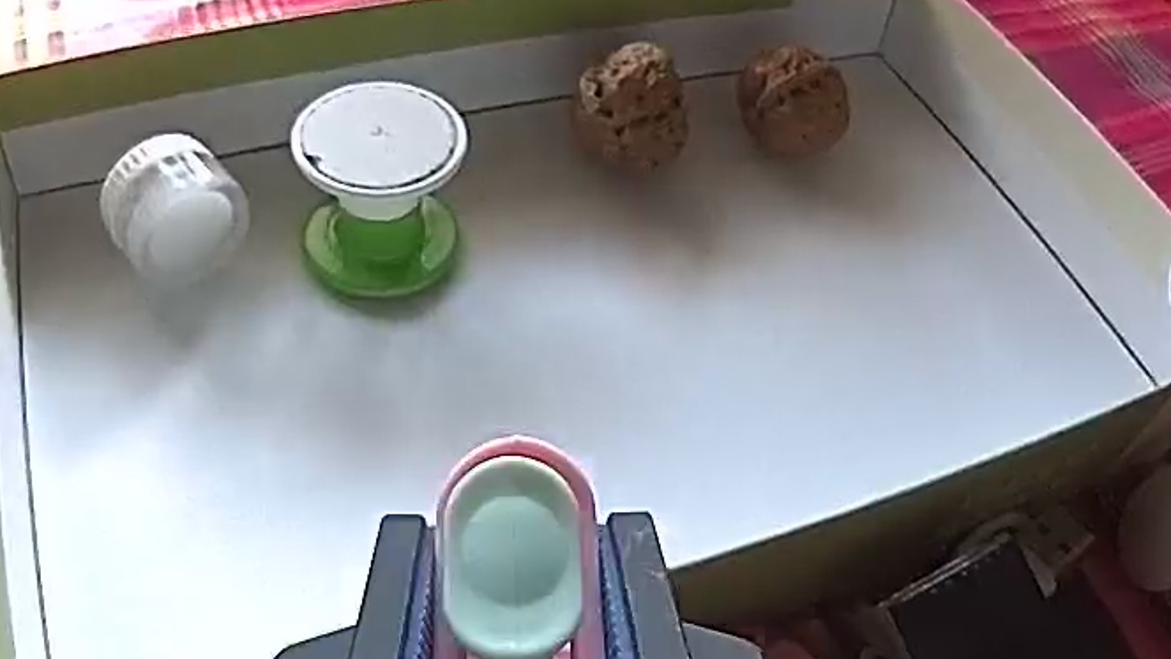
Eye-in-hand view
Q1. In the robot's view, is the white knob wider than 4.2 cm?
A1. no

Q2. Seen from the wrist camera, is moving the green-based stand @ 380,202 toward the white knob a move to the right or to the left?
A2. left

